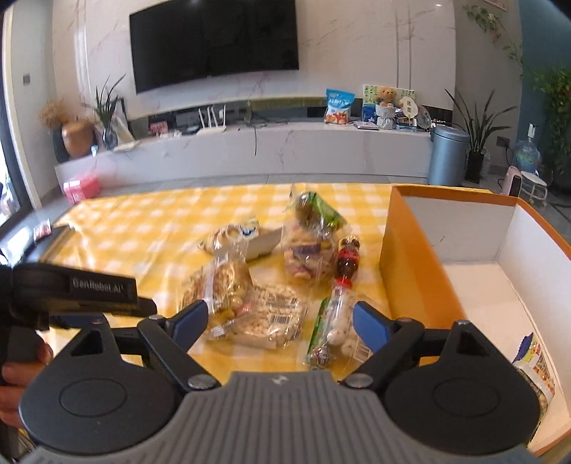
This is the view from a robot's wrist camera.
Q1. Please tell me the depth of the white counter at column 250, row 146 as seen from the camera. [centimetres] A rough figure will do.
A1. about 160 centimetres

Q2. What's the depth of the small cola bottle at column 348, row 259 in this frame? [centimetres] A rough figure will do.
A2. about 31 centimetres

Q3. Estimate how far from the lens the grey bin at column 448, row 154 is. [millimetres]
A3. about 1313 millimetres

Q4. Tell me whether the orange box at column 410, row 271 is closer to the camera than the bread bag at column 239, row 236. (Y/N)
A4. Y

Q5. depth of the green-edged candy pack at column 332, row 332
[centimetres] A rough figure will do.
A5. about 22 centimetres

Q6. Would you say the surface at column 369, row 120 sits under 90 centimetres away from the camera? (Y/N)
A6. N

